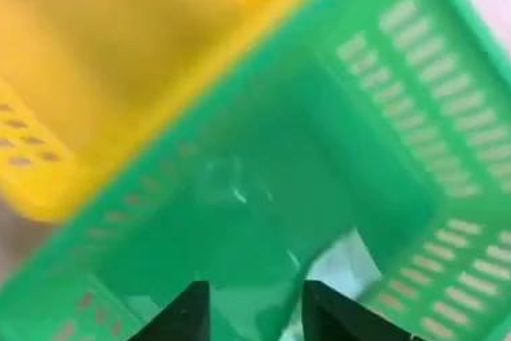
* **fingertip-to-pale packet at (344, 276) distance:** 81 millimetres.
